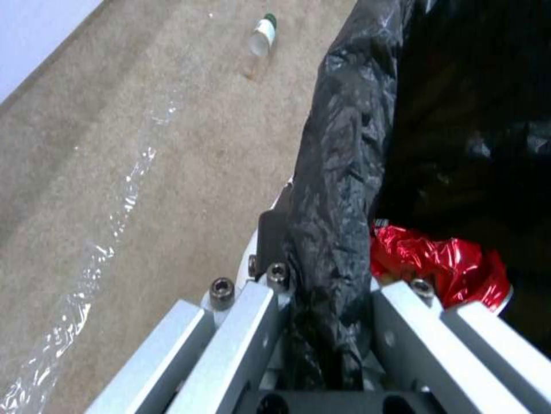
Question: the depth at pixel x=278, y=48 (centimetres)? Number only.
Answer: 77.2

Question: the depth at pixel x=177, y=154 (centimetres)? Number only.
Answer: 56.4

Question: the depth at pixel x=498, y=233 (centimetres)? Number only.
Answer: 19.7

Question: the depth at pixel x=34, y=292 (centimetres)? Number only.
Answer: 41.0

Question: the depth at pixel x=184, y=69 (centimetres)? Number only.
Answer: 66.3

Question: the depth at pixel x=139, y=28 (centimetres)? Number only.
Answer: 68.2

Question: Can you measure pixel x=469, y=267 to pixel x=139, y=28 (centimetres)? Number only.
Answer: 76.4

